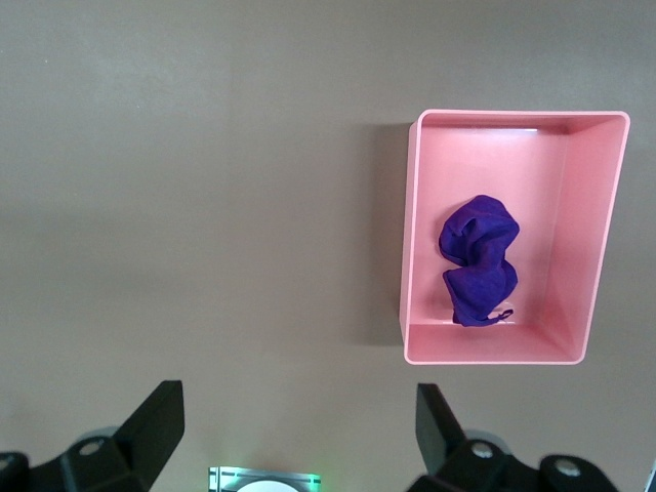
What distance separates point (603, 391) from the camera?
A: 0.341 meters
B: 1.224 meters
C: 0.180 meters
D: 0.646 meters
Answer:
D
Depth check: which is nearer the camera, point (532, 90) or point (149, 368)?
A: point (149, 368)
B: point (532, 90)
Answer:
B
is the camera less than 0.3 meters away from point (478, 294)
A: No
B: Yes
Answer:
A
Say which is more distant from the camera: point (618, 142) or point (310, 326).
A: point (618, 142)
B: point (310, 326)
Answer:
B
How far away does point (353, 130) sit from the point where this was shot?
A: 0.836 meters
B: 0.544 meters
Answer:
B
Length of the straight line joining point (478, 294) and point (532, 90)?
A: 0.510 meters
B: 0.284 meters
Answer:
B
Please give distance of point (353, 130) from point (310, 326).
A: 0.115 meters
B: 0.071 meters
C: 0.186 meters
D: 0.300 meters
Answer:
D
